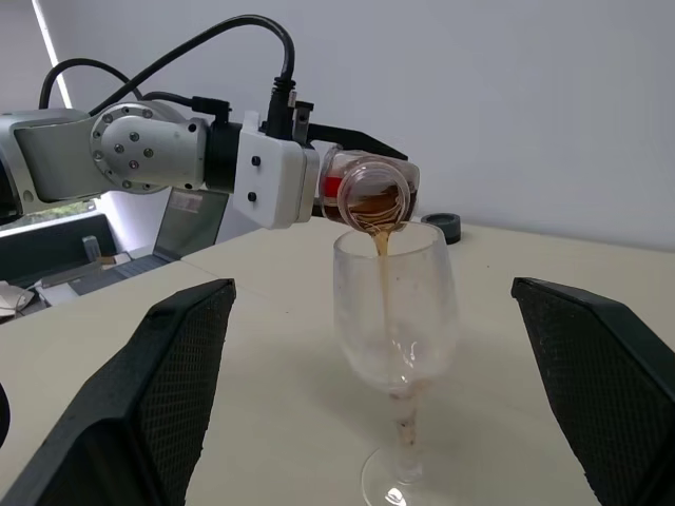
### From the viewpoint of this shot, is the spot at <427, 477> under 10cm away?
no

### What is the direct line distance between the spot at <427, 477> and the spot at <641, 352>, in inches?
Around 10.2in, point to point.

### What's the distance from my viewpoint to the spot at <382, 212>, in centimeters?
Roughly 24.3cm from the viewpoint.

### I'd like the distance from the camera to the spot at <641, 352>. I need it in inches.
Roughly 2.5in.

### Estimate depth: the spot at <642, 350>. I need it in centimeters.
6.4cm from the camera.

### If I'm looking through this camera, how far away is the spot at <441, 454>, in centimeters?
Close to 29.5cm.

